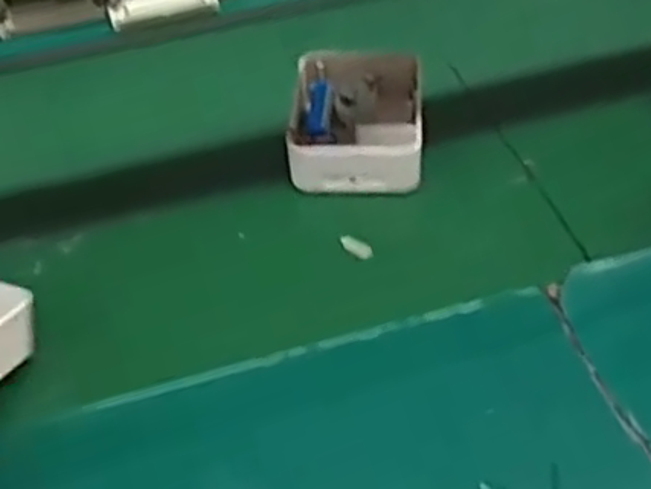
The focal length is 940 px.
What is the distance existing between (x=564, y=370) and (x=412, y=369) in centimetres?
9.1

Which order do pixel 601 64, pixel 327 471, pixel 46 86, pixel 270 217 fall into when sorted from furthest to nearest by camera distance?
pixel 46 86 → pixel 601 64 → pixel 270 217 → pixel 327 471

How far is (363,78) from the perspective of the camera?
729 millimetres

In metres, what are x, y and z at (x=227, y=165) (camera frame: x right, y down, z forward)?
(-0.090, -0.074, 0.867)

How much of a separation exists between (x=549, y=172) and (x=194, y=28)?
35.3 centimetres

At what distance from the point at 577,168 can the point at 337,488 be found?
0.38 metres

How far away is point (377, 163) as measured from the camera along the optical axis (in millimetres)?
687

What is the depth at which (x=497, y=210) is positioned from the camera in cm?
67.7

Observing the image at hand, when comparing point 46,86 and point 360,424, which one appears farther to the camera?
point 46,86

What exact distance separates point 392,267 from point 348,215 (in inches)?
2.22

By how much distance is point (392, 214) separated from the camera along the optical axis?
2.233ft

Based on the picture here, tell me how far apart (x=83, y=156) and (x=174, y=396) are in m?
0.39

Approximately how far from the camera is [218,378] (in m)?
0.55

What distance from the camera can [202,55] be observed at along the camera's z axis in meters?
0.88

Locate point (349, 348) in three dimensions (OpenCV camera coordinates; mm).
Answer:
(15, 63, 577)

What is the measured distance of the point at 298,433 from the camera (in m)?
0.54

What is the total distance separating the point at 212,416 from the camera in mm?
540

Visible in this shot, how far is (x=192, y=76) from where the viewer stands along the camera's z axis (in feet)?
2.88

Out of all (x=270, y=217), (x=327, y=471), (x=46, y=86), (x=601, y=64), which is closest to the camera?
(x=327, y=471)

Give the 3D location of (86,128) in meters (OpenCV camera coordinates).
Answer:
(-0.221, -0.107, 0.865)

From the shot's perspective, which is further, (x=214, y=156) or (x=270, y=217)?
(x=214, y=156)

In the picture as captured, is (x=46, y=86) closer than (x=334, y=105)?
No

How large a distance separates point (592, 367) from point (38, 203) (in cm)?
52.6
